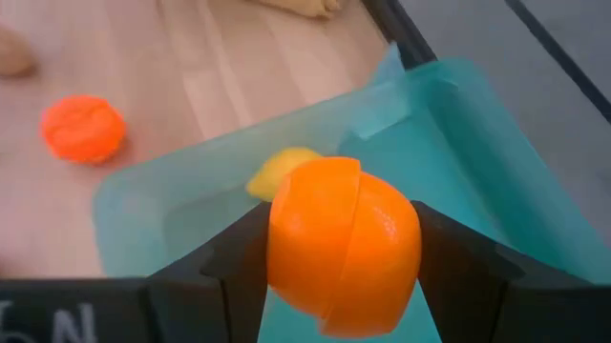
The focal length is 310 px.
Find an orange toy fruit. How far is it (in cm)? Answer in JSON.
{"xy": [345, 238], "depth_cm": 8.3}
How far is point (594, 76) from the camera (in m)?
1.36
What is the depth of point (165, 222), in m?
0.23
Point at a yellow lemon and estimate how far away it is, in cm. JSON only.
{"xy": [284, 161], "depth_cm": 21.0}
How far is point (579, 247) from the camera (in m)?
0.19
